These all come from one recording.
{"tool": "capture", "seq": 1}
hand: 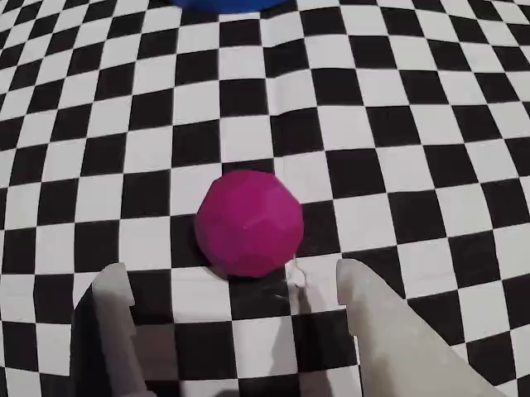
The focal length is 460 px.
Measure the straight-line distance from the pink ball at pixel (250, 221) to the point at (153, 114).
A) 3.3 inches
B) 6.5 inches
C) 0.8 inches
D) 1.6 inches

A

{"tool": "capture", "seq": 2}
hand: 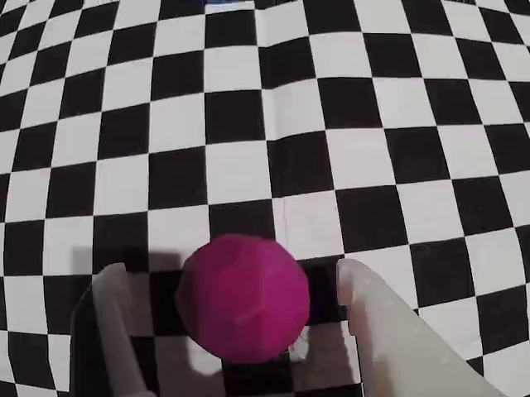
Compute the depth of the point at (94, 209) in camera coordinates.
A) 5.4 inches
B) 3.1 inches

A

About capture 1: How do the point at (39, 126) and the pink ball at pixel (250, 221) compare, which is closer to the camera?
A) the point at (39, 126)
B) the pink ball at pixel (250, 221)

B

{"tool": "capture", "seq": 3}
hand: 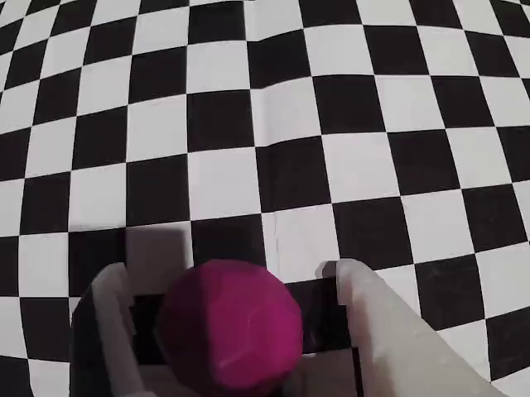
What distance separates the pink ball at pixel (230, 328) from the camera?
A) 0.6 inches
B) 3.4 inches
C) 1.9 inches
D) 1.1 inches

B

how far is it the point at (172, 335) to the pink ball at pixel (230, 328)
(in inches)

0.5 inches

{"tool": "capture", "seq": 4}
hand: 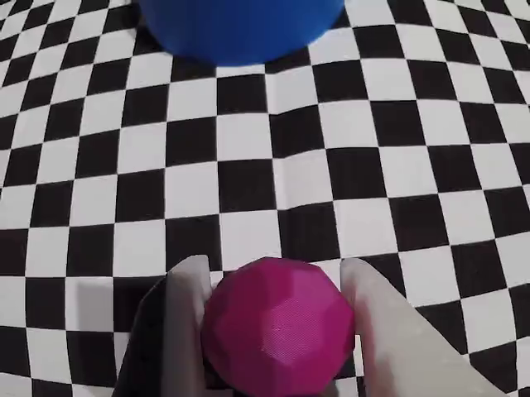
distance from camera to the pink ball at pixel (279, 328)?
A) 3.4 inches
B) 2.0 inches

A

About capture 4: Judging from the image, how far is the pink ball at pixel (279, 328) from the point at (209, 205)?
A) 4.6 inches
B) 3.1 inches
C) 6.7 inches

B

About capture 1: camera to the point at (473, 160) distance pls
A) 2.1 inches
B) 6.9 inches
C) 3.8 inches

B

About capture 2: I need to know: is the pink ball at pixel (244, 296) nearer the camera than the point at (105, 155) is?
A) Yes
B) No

A

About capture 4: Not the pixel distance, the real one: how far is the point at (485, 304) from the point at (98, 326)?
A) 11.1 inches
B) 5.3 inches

B

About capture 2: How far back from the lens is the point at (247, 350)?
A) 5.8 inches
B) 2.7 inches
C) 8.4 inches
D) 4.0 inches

D

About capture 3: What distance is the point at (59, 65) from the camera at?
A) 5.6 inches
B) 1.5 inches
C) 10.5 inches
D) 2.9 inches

A

